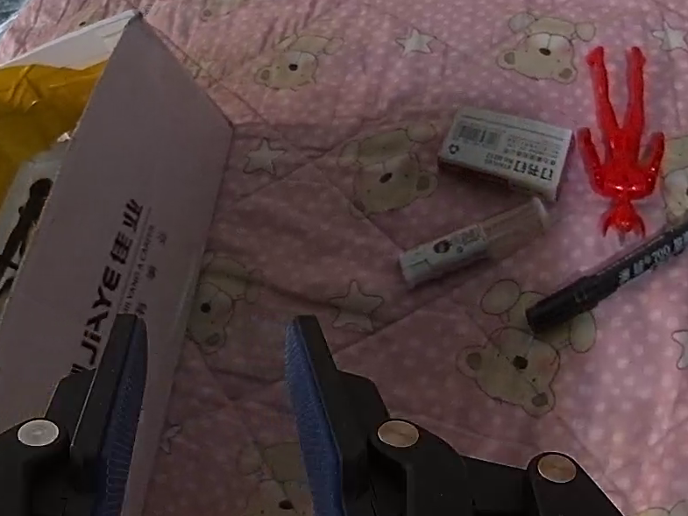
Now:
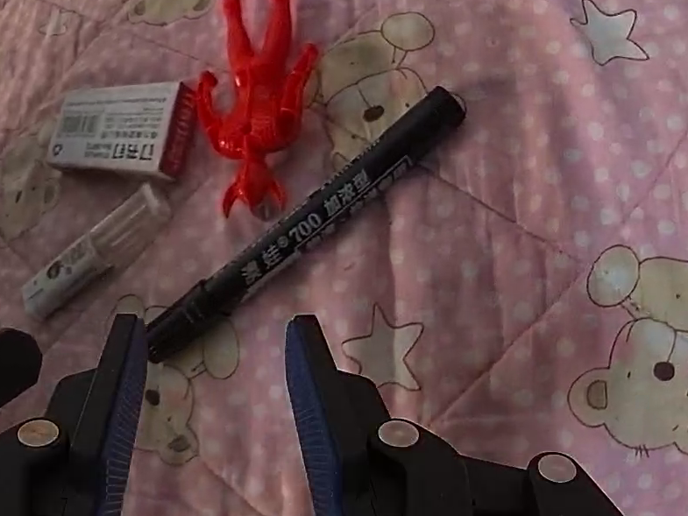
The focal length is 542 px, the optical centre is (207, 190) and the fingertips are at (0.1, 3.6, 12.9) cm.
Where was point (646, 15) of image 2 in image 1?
out of view
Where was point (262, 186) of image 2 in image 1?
[631, 221]
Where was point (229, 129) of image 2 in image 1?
[612, 175]
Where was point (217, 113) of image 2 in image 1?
[599, 161]
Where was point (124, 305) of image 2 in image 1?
[501, 287]
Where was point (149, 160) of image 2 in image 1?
[548, 180]
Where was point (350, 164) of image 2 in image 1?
[685, 219]
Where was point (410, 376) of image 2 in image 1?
out of view
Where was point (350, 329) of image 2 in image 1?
[678, 324]
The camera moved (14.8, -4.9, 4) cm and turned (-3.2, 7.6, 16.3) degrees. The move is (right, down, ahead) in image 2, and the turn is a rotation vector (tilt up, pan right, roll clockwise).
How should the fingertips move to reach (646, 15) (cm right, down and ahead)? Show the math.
Match in image 1: out of view, so can't triangulate
Estimated depth ≈ 12.9 cm
Right of the camera ≈ 14.6 cm
Down from the camera ≈ -5.8 cm
Offset = (right, down, depth) - fingertips = (14.6, -5.8, 12.9) - (0.1, 3.6, 12.9) = (14.5, -9.4, 0.0) cm
Between the fingers? no
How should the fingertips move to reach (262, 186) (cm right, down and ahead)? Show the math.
Match in image 1: (631, 221)
Lens distortion: too large to triangulate
Estimated depth ≈ 17.8 cm
Right of the camera = (x - centre x) * depth / focal length = (262 - 207) * 17.8 / 542 = 1.8 cm
Down from the camera = (y - centre y) * depth / focal length = (186 - 190) * 17.8 / 542 = -0.1 cm
Offset = (right, down, depth) - fingertips = (1.8, -0.1, 17.8) - (0.1, 3.6, 12.9) = (1.7, -3.7, 4.9) cm
Between the fingers? no
